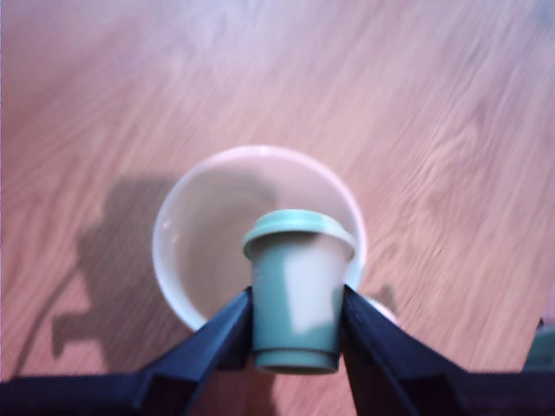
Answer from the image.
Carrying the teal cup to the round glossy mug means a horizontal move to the left in the frame.
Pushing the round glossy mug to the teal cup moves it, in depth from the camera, closer
